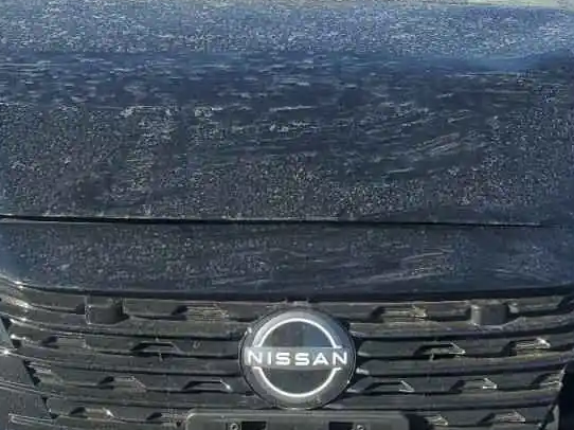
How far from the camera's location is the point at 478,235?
6.09 feet

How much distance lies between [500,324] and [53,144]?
890mm

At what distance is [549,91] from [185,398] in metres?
0.99

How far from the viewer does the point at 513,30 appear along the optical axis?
2.47 m

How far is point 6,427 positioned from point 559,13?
1662 mm

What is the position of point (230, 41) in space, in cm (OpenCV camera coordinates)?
(-13, -39, 234)

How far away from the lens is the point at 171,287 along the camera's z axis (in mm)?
1766

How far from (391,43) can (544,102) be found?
15.4 inches

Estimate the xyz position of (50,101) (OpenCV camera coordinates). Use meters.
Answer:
(-0.48, -0.23, 2.10)

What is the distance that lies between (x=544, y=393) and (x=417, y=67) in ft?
2.49

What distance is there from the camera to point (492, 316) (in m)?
1.81

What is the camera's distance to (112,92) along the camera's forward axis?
2.13m

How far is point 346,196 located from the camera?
74.4 inches

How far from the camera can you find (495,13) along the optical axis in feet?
8.53

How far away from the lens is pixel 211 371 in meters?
1.79

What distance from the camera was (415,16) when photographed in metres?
2.55

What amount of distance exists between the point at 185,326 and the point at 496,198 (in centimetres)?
61

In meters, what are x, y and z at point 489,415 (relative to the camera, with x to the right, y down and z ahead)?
(0.35, 0.35, 1.85)
